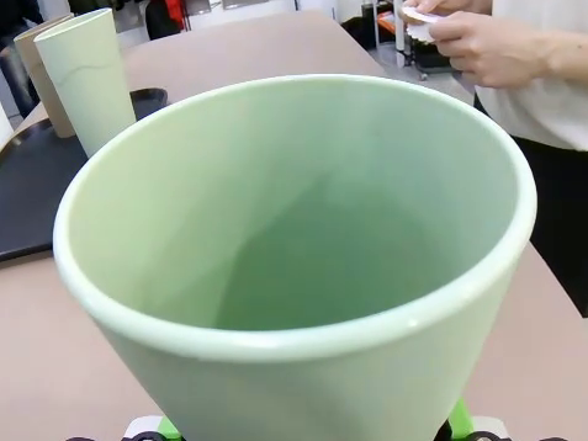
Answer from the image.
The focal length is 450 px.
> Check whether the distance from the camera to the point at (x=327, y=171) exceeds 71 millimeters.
Yes
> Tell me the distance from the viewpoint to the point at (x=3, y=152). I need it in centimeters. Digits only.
55.2
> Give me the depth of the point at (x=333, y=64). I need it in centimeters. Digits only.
61.2
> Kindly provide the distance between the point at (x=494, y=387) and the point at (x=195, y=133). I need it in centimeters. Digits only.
18.1
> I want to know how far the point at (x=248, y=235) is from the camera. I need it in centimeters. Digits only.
12.6
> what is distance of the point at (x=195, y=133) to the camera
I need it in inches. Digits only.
4.2
